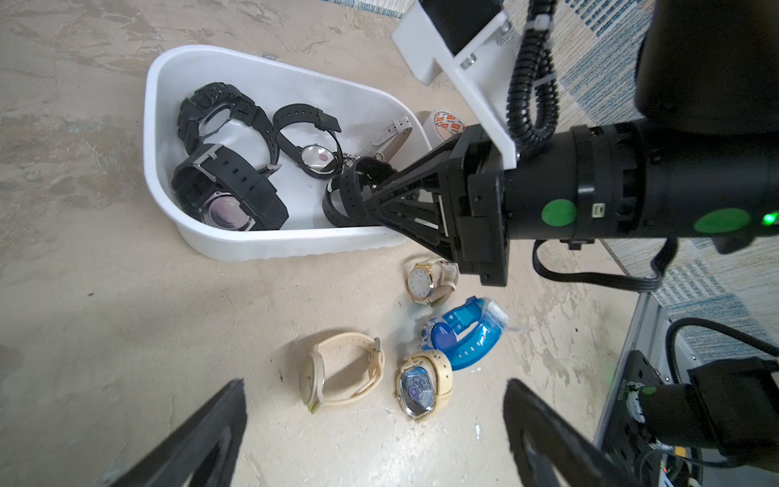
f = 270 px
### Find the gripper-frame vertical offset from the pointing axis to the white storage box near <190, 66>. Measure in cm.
up by 10.2 cm

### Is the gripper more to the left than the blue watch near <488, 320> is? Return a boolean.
true

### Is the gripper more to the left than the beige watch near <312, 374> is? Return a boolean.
false

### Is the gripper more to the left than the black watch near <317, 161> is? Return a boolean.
false

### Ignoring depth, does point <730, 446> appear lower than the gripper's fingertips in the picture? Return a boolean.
true

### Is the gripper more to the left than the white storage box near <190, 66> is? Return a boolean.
false

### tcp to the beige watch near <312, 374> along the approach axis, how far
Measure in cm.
5.9 cm

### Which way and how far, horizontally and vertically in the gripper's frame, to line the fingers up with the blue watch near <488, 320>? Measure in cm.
right by 8.7 cm / down by 6.2 cm

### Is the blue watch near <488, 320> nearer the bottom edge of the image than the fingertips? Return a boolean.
false

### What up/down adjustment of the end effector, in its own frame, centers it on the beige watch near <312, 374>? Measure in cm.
down by 6.8 cm

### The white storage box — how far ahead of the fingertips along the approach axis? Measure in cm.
17.6 cm

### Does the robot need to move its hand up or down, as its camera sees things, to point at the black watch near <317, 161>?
up

